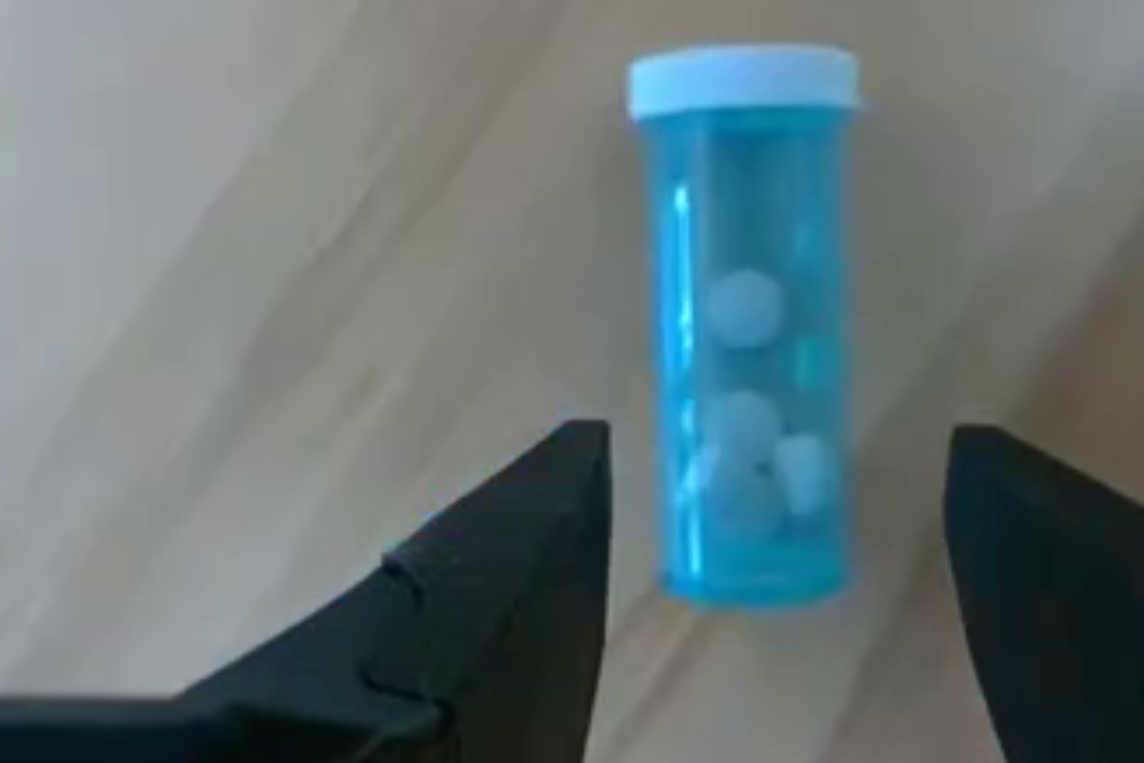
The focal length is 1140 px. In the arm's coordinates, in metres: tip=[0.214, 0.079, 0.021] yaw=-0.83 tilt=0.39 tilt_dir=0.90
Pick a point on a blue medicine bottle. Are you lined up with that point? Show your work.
Blue medicine bottle: at (750, 330)
Where the gripper would land: (797, 456)
Error right in the image: about -0.006 m
Error up in the image: about 0.015 m
Image right, in the arm's axes = (cos(yaw), sin(yaw)) = (cos(-0.83), sin(-0.83)) = (0.675, -0.738)
Image up, in the arm's axes = (-sin(yaw), cos(yaw)) = (0.738, 0.675)
Move = error right * image right + error up * image up = -0.006 * (0.675, -0.738) + 0.015 * (0.738, 0.675) = (0.007, 0.015) m
Target = tip + move = (0.214, 0.079) + (0.007, 0.015) = (0.221, 0.094) m
Length of the move = sqrt(0.007^2 + 0.015^2) = 0.017 m
Lined up (within 0.02 m)? 0.017 < 0.02, so yes
